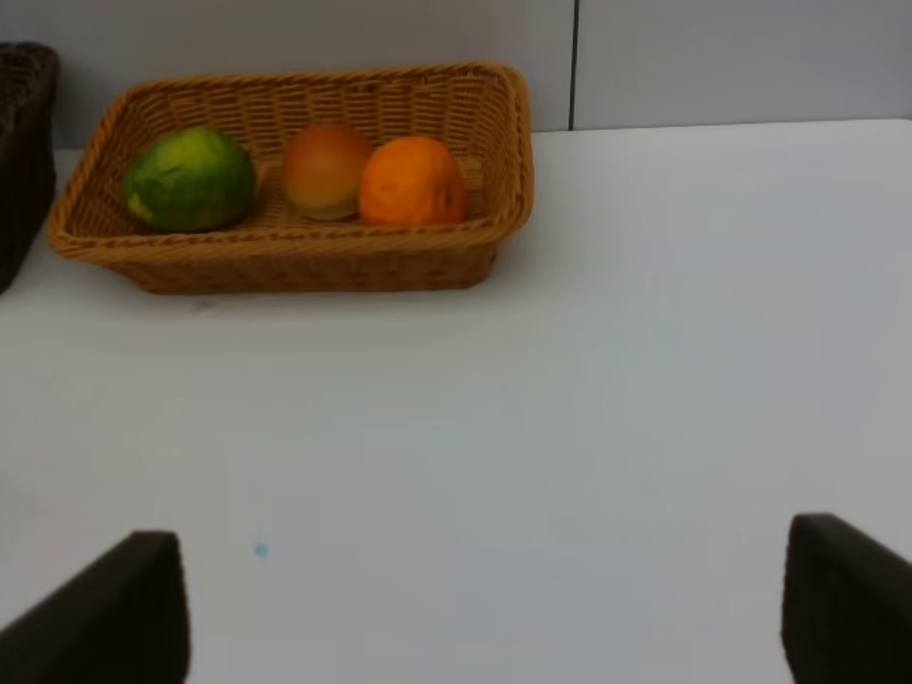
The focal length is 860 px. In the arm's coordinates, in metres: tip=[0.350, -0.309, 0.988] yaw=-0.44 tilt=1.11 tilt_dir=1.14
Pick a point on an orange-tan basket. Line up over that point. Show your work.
Orange-tan basket: pixel (299, 264)
Spot straight below the gripper: below the image
Offset right in the image ≈ -0.107 m
Offset up in the image ≈ 0.343 m
Image right, in the arm's axes = (cos(yaw), sin(yaw)) = (cos(-0.44), sin(-0.44)) = (0.905, -0.426)
Image up, in the arm's axes = (-sin(yaw), cos(yaw)) = (0.426, 0.905)
Move = offset right × image right + offset up × image up = -0.107 × (0.905, -0.426) + 0.343 × (0.426, 0.905) = (0.049, 0.356) m
Goal = tip + move = (0.350, -0.309) + (0.049, 0.356) = (0.399, 0.047) m
Length of the move = √(0.049² + 0.356²) = 0.359 m
Lined up before moving (within 0.02 m)? 0.359 ≥ 0.02, so no
